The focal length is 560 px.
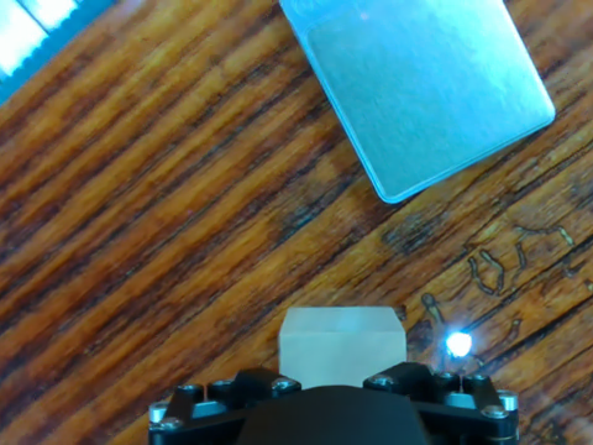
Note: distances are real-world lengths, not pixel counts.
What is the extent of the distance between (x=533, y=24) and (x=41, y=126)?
0.277 meters

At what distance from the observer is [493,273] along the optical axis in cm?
31.1

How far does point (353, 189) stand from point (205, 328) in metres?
0.115

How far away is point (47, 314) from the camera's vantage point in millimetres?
327

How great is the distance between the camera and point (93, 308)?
1.066 feet

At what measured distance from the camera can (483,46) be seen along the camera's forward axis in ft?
0.957

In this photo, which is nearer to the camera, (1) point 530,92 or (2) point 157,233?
(1) point 530,92

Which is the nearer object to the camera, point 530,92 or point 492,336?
point 530,92

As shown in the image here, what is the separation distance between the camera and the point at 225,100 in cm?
31.5

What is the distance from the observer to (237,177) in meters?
0.316

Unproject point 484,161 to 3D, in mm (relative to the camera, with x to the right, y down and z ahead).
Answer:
(106, -34, 308)

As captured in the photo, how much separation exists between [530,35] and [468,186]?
89 millimetres

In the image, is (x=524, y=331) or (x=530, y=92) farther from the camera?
(x=524, y=331)

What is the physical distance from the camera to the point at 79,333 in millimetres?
326

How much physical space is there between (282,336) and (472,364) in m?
0.139

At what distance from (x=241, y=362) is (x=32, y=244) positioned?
5.29 inches

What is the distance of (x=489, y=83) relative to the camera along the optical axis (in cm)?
29.2

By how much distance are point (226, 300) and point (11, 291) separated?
121mm

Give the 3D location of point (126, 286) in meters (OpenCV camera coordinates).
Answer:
(-0.096, 0.036, 0.323)

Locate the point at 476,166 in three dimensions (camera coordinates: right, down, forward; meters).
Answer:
(0.101, -0.032, 0.309)

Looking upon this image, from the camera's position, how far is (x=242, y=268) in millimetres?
319
